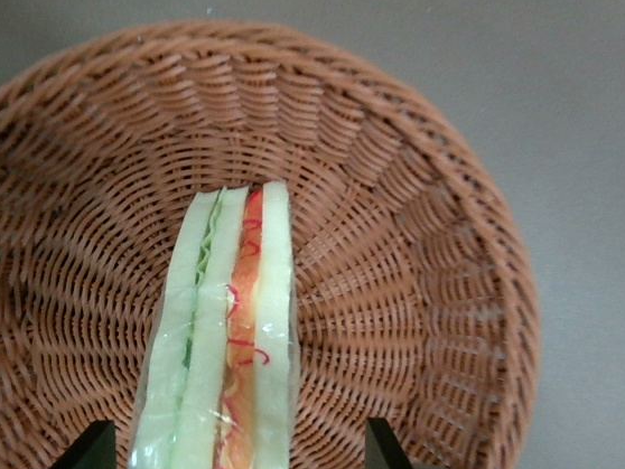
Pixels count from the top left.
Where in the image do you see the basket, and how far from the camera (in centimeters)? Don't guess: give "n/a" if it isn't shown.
410,269, 23.0 centimetres

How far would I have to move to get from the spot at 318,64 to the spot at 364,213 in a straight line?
7.8 centimetres

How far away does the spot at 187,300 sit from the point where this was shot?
16.2 centimetres

